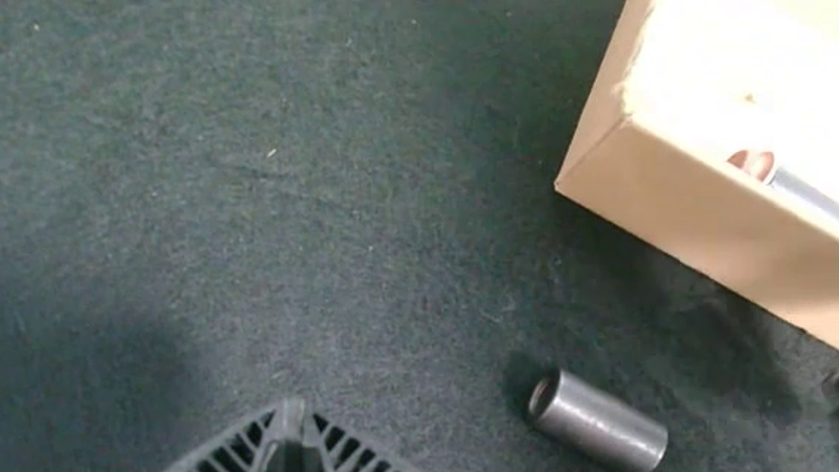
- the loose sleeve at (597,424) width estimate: 1.6 cm.
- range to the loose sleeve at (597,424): 16.5 cm.
